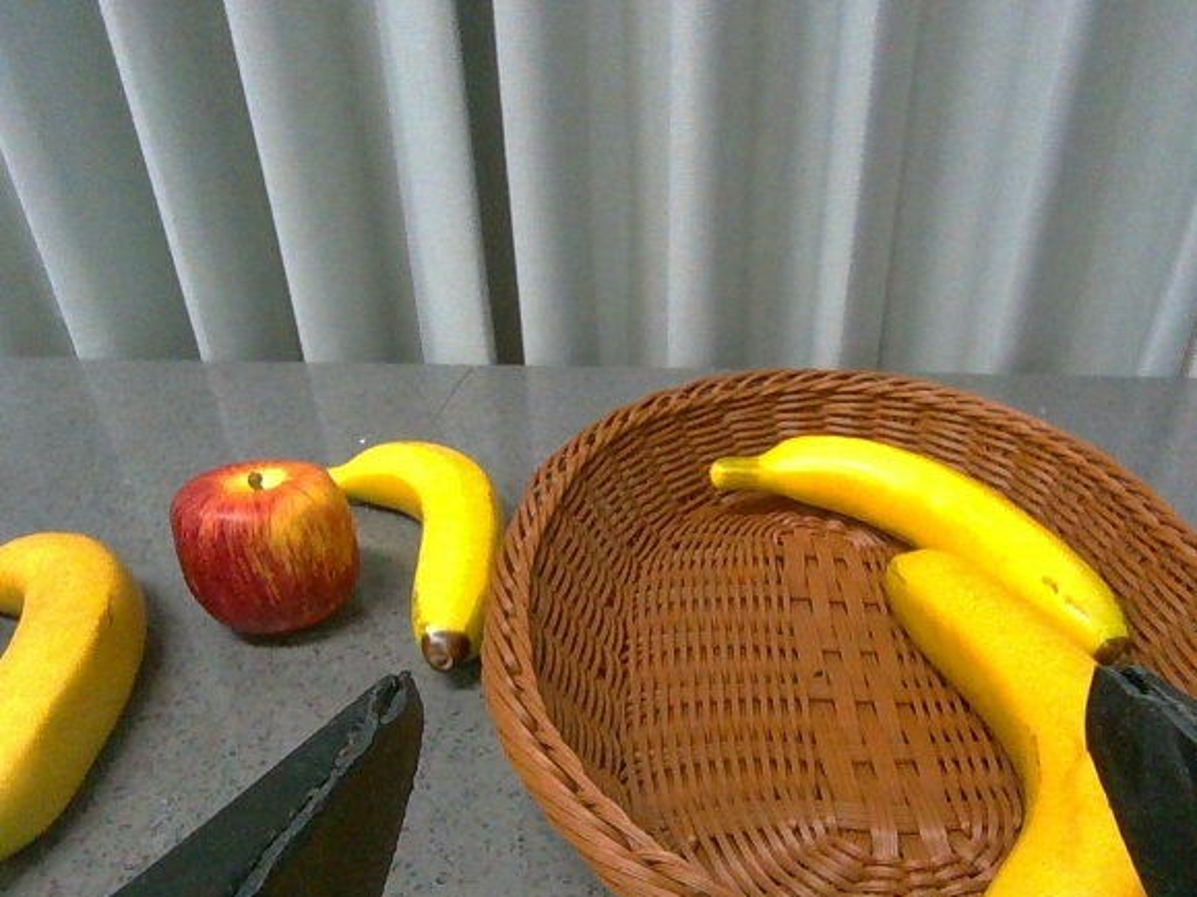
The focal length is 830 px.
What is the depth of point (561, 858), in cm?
26.2
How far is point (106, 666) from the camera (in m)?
0.304
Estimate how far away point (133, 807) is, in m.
0.279
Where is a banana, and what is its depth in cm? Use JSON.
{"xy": [71, 660], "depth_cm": 29.3}
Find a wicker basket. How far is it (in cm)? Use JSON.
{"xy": [718, 714], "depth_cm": 30.0}
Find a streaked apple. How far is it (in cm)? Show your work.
Position in the image: (263, 532)
Endpoints: (250, 462), (283, 630)
Apparent span = sqrt((283 - 250)^2 + (630 - 462)^2) = 171 px
Actual span ≈ 7.3 cm
Distance from the camera = focal length * actual span / apparent span = 830 * 7.3 / 171 = 35.4 cm
